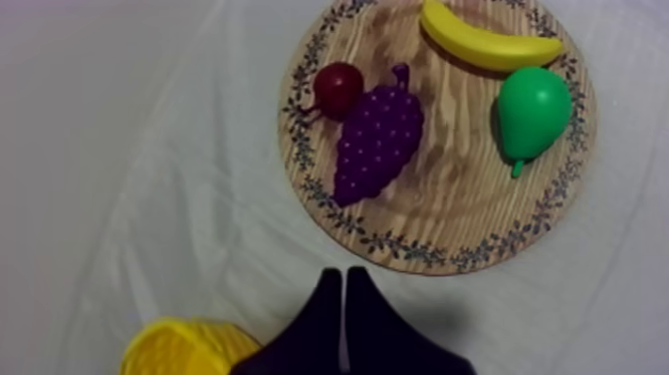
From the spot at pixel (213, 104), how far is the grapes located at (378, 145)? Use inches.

About 9.5 inches.

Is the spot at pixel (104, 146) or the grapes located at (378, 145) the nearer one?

The grapes located at (378, 145), it seems.

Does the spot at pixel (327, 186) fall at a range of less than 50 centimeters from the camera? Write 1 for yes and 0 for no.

1

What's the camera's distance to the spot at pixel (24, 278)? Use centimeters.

It's about 40.6 centimeters away.

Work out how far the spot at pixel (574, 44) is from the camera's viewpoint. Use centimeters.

Maybe 32.0 centimeters.

